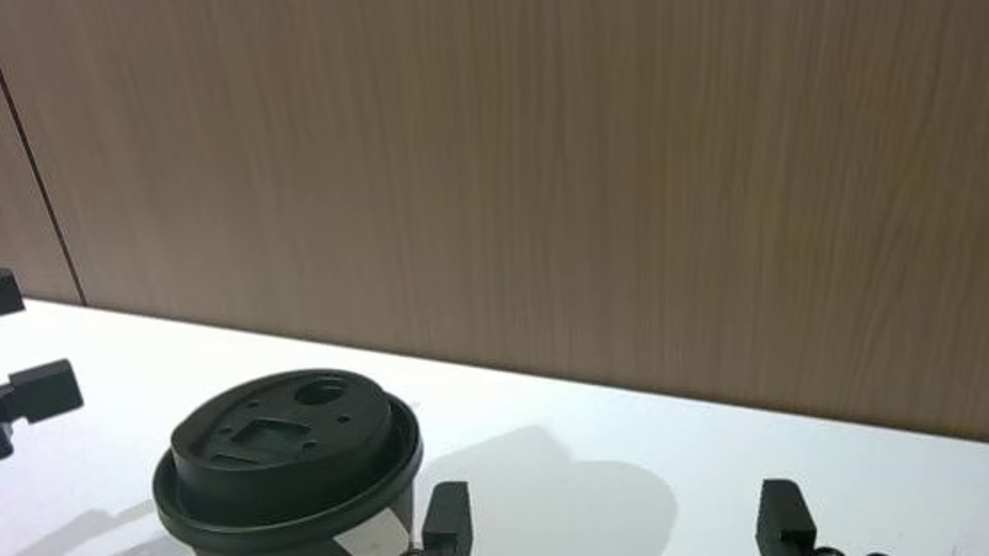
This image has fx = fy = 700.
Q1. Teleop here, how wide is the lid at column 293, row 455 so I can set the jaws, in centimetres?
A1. 8.6 centimetres

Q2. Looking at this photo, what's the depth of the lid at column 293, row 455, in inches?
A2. 8.8 inches

